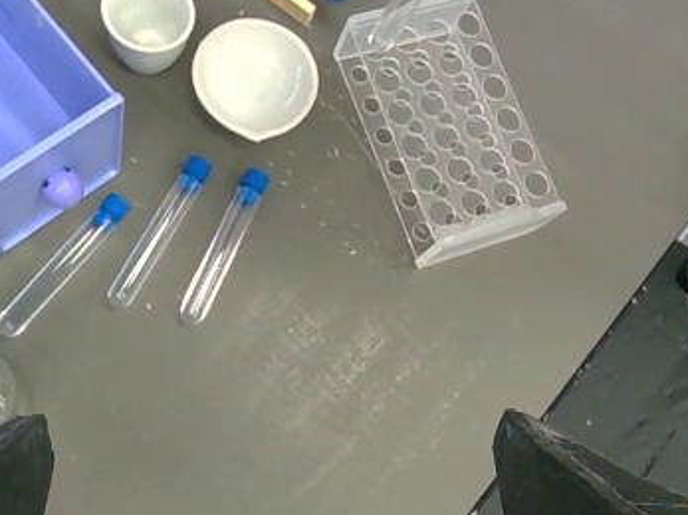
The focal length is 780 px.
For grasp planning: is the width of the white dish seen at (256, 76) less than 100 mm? yes
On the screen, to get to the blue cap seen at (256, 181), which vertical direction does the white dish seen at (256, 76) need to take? down
